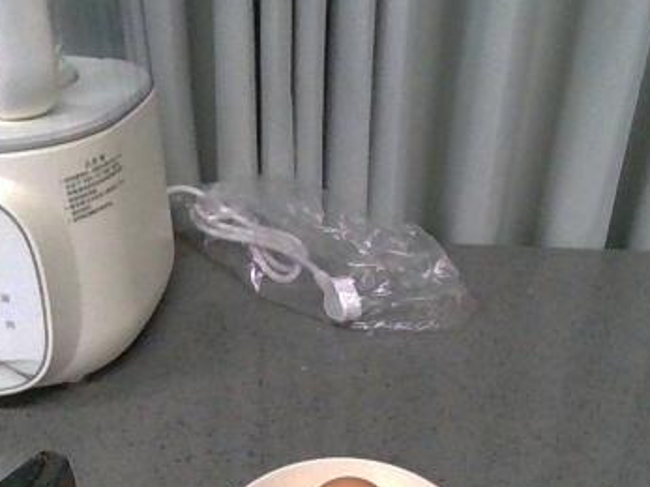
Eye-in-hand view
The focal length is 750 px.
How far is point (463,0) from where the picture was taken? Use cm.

61.5 cm

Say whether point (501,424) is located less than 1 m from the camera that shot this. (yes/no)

Yes

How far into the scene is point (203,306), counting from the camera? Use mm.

565 mm

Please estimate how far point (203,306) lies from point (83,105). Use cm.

19.6 cm

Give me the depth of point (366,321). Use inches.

21.3 in

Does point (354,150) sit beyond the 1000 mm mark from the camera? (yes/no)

No

